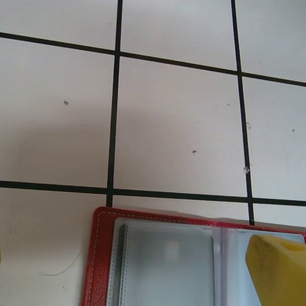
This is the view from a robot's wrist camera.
To be in line with the card holder at column 203, row 261, the fingertips should slide 0.05 meters right.
In end-effector coordinates, the vertical delta from the gripper's pointing axis to the card holder at column 203, row 261 is 0.06 meters down.
To be level with the card holder at column 203, row 261, the gripper must still advance 0.04 meters.
